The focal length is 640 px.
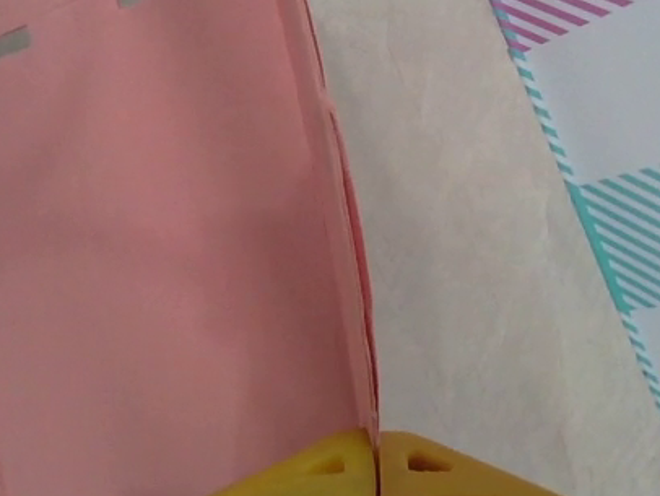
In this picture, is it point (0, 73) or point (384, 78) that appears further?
point (384, 78)

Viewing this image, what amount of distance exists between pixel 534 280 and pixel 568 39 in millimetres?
136

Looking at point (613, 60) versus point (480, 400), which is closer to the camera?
point (480, 400)

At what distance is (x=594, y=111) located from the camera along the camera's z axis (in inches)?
13.80

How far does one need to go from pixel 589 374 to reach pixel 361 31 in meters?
0.217

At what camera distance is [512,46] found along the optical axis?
1.197 feet

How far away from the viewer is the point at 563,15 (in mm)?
337

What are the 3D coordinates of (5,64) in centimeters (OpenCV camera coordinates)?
(-7.5, -4.3, 15.1)

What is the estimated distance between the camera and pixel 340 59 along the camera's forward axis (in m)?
0.266

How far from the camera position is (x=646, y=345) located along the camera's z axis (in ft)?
1.297

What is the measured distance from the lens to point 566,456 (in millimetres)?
319

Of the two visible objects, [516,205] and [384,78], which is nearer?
[384,78]

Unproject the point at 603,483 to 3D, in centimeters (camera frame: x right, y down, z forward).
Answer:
(14.6, 12.6, 33.5)

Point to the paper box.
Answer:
(99,244)

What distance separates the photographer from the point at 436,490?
73 mm

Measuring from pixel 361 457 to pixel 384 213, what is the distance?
0.192m

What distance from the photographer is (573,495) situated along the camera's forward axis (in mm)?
318

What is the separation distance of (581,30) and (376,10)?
12.7 cm
